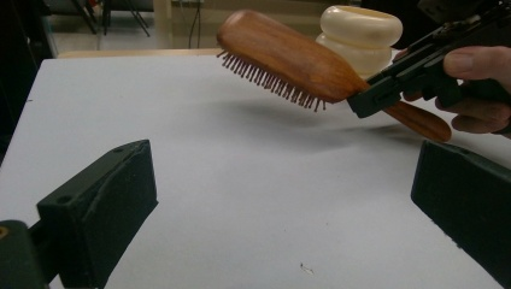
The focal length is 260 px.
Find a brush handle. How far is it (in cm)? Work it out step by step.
Pixel: (424, 123)
Endpoints: (390, 106), (450, 136)
Size in the image = √((450 − 390)² + (136 − 106)²) = 67 px
Actual size ≈ 6.3 cm
Distance = focal length × actual size ÷ size in the image = 260 × 6.3 ÷ 67 = 24.4 cm
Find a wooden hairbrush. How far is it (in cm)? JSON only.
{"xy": [270, 54], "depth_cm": 23.0}
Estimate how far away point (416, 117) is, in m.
0.243
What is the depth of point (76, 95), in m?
0.270
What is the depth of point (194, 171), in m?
0.197
